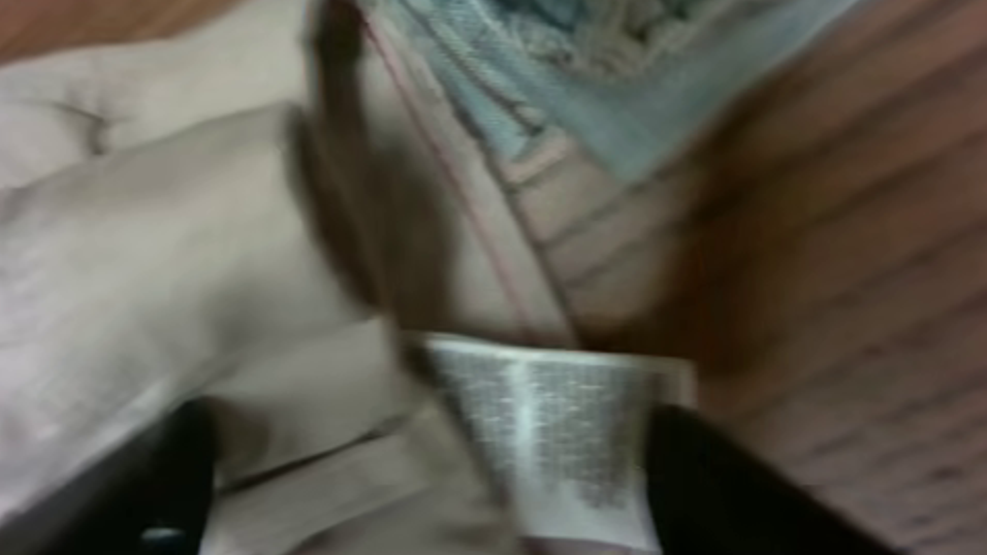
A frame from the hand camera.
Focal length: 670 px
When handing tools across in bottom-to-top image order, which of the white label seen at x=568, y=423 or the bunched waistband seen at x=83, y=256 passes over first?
The white label.
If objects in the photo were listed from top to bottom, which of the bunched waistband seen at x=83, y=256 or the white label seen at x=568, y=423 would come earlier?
The bunched waistband.
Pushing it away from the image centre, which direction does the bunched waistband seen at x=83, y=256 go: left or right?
Left.
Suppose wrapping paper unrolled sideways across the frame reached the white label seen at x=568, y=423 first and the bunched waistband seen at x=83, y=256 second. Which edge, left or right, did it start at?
Right.
